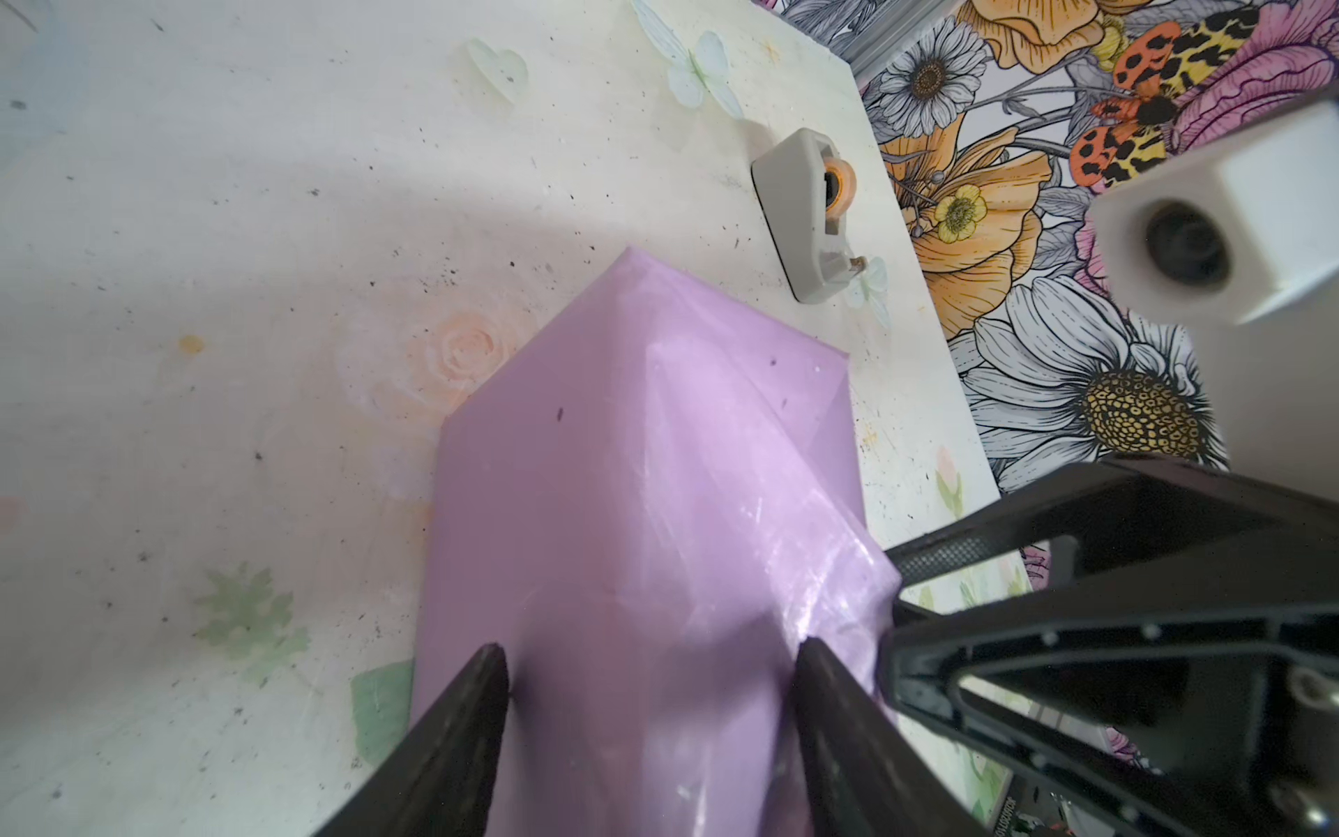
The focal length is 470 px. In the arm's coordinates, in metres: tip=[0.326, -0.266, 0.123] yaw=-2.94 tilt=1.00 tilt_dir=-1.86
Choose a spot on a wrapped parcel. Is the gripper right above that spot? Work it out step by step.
Wrapped parcel: pixel (637, 471)
Going straight down, the gripper lands at: (649, 674)
Error right in the image ≈ -0.016 m
Error up in the image ≈ 0.034 m
Image right, in the arm's axes = (cos(yaw), sin(yaw)) = (cos(-2.94), sin(-2.94)) = (-0.980, -0.200)
Image up, in the arm's axes = (-sin(yaw), cos(yaw)) = (0.200, -0.980)
Move = error right × image right + error up × image up = -0.016 × (-0.980, -0.200) + 0.034 × (0.200, -0.980) = (0.022, -0.030) m
New position = tip + move = (0.326, -0.266) + (0.022, -0.030) = (0.348, -0.296) m
Length of the move = √(0.022² + (-0.030)²) = 0.037 m
Lined up (within 0.02 m)? 0.037 ≥ 0.02, so no
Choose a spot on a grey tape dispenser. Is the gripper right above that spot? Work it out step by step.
Grey tape dispenser: pixel (798, 210)
Going straight down, the gripper lands at: (649, 674)
Error right in the image ≈ 0.203 m
Error up in the image ≈ 0.276 m
Image right, in the arm's axes = (cos(yaw), sin(yaw)) = (cos(-2.94), sin(-2.94)) = (-0.980, -0.200)
Image up, in the arm's axes = (-sin(yaw), cos(yaw)) = (0.200, -0.980)
Move = error right × image right + error up × image up = 0.203 × (-0.980, -0.200) + 0.276 × (0.200, -0.980) = (-0.144, -0.311) m
New position = tip + move = (0.326, -0.266) + (-0.144, -0.311) = (0.182, -0.577) m
Length of the move = √((-0.144)² + (-0.311)²) = 0.343 m
Lined up (within 0.02 m)? 0.343 ≥ 0.02, so no
